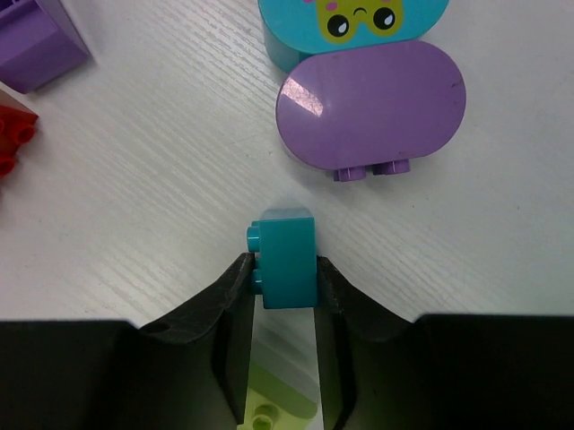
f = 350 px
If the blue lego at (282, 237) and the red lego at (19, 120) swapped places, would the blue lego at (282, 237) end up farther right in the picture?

no

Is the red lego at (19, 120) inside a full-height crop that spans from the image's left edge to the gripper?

yes

